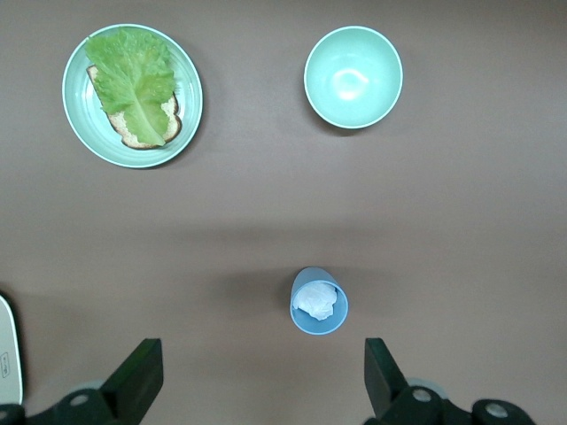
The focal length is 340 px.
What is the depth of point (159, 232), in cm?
55.2
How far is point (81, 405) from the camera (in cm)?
10.1
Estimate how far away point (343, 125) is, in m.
0.495
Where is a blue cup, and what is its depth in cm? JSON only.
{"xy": [312, 274], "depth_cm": 51.4}
